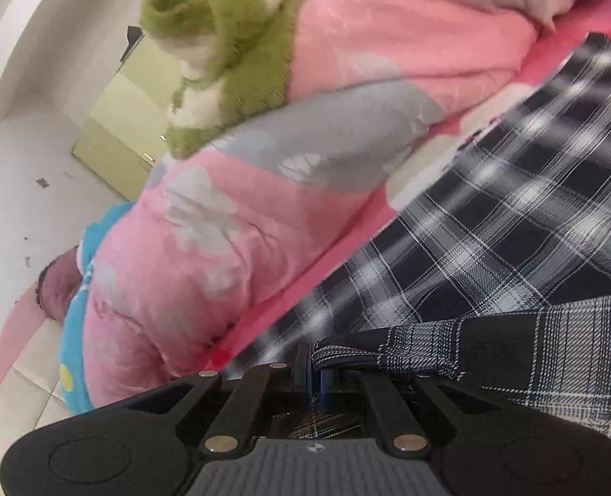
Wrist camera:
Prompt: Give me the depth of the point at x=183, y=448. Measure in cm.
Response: ~5.2cm

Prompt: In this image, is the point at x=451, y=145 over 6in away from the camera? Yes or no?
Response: Yes

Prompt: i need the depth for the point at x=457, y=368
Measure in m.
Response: ~0.088m

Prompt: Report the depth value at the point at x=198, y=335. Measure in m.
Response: ~0.398m

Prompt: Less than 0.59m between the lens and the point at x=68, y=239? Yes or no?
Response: No

